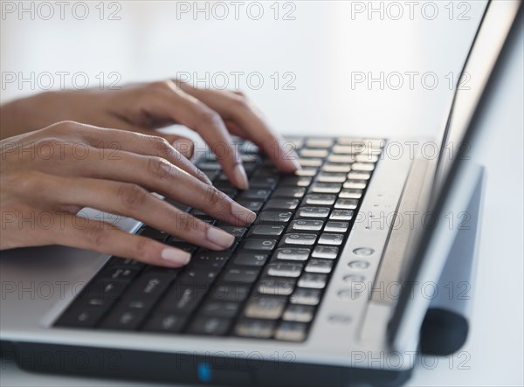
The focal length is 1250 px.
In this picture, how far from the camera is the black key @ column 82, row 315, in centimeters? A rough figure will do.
~55 centimeters
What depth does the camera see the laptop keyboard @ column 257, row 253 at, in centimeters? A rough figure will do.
~60 centimeters
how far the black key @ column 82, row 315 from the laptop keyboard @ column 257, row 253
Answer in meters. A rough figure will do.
~0.10 meters
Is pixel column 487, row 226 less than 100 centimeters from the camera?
yes
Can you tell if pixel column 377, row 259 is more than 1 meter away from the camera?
no
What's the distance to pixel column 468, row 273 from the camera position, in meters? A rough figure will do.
~0.58 meters
